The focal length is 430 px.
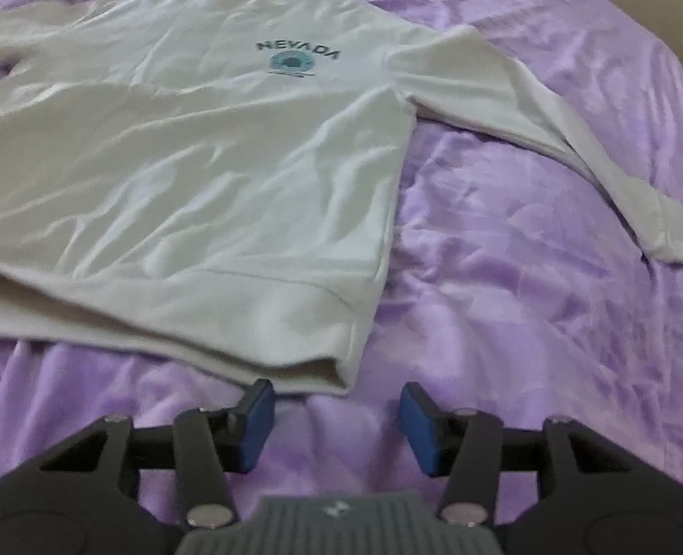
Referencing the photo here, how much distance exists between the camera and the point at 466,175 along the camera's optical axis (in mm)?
357

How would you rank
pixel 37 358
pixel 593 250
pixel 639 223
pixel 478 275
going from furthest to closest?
pixel 639 223, pixel 593 250, pixel 478 275, pixel 37 358

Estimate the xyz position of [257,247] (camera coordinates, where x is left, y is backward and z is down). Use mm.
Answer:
(52, -263, -18)

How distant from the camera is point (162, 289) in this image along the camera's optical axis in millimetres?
185

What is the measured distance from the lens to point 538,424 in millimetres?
154

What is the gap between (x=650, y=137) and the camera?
47.0cm

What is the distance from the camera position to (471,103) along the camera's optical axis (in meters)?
0.428

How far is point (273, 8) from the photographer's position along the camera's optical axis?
487 mm

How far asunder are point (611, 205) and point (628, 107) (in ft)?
0.844

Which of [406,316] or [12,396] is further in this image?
[406,316]

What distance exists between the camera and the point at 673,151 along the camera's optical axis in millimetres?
458

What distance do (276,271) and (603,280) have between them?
0.821ft

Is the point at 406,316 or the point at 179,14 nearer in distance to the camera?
the point at 406,316

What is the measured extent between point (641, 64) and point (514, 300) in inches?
29.23

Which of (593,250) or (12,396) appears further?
(593,250)

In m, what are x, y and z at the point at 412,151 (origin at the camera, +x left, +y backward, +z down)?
(-0.064, -0.376, -0.114)

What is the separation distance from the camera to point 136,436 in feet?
0.264

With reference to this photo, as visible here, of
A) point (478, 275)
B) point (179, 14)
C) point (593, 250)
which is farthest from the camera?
point (179, 14)

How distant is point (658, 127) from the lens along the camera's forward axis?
48.6cm

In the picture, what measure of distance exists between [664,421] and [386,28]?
1.758 ft

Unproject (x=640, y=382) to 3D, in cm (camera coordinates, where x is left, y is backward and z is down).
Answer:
(-22.4, -25.9, 7.7)

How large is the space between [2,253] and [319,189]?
0.754 feet

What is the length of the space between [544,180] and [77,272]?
0.384 metres
